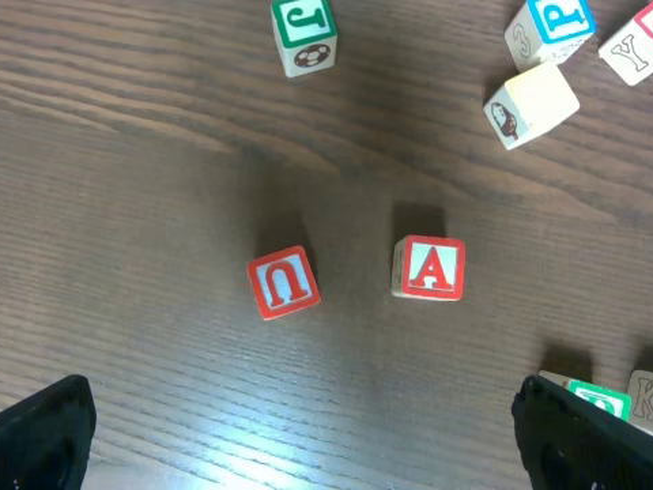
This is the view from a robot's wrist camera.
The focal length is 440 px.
If the blue-lettered cube at (551, 26) slid sideways at a constant speed, which way, left or right, would get it out of the photo later?
Answer: left
If the camera were pointing due south, would the block at (279, 271) be east or west of the blue-lettered cube at (551, 26)?
Answer: east
If you slide a card upward over the picture from the bottom, which of the blue-lettered cube at (551, 26) or the block at (279, 271) disappears sooner?
Answer: the block
